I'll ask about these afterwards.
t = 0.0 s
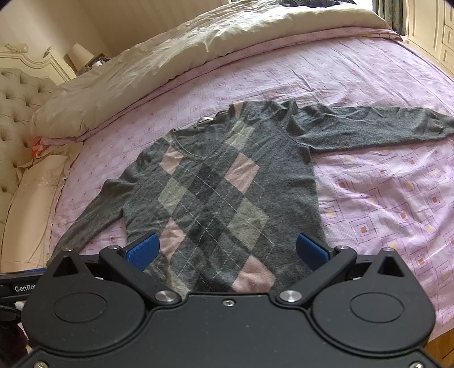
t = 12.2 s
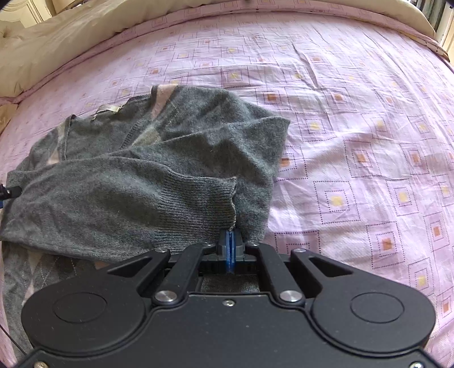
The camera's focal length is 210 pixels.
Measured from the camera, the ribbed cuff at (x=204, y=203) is 15.7cm away.
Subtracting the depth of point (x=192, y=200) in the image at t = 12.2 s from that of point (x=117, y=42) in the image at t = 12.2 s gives 22.1cm.
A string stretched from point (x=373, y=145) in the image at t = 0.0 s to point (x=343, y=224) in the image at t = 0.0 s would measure 17.2cm.
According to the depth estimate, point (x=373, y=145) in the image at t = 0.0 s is 33.1cm from the camera.
